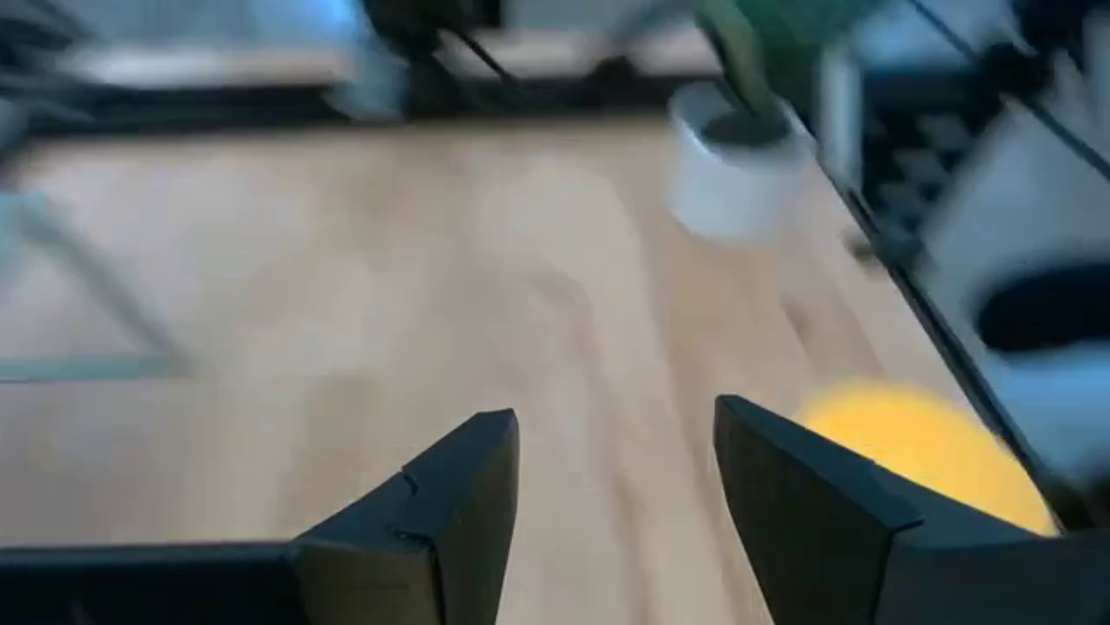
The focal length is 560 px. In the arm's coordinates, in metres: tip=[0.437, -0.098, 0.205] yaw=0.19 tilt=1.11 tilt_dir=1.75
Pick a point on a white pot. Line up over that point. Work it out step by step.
White pot: pixel (743, 165)
Where the gripper would land: below the image
Gap right in the image ≈ 0.120 m
Gap up in the image ≈ 0.285 m
Image right, in the arm's axes = (cos(yaw), sin(yaw)) = (cos(0.19), sin(0.19)) = (0.982, 0.189)
Image up, in the arm's axes = (-sin(yaw), cos(yaw)) = (-0.189, 0.982)
Move = gap right × image right + gap up × image up = 0.120 × (0.982, 0.189) + 0.285 × (-0.189, 0.982) = (0.064, 0.303) m
Target = tip + move = (0.437, -0.098) + (0.064, 0.303) = (0.501, 0.205) m
Distance to move = √(0.064² + 0.303²) = 0.310 m
Already lined up (within 0.02 m)? 0.310 ≥ 0.02, so no
